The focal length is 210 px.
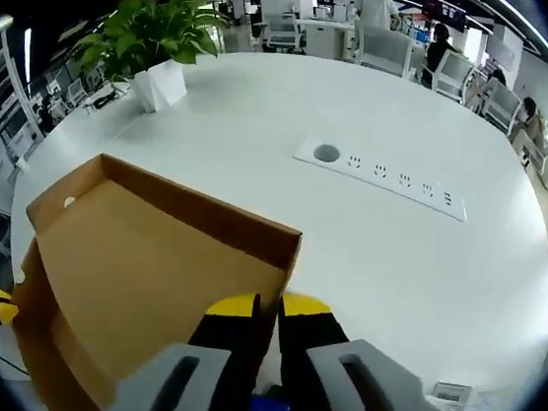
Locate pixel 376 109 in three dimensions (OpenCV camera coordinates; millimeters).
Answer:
(229, -212, 389)

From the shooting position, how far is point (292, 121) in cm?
36.1

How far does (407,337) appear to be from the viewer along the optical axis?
148 millimetres

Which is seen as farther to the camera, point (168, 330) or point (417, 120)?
point (417, 120)

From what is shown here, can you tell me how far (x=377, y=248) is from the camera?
0.211 metres

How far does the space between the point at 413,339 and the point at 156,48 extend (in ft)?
2.156

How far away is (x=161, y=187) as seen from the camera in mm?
180

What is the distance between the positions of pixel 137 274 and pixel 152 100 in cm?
47.2

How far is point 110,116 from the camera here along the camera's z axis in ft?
1.667

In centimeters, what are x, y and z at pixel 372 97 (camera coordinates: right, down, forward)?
(24.8, -27.0, 42.9)

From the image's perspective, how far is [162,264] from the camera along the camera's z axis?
6.06 inches

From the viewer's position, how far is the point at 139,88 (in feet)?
1.238

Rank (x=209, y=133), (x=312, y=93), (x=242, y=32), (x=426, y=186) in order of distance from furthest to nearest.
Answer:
1. (x=242, y=32)
2. (x=312, y=93)
3. (x=209, y=133)
4. (x=426, y=186)

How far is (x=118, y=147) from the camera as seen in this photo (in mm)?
372

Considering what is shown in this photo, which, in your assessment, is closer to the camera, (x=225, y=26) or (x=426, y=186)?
(x=426, y=186)

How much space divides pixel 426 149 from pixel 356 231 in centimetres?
25.4

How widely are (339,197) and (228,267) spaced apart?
166 millimetres

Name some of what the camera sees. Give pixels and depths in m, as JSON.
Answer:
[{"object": "brown cardboard lid", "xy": [139, 265], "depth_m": 0.151}, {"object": "round white tabletop", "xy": [415, 255], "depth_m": 0.200}, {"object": "potted plant", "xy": [154, 44], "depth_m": 0.298}]
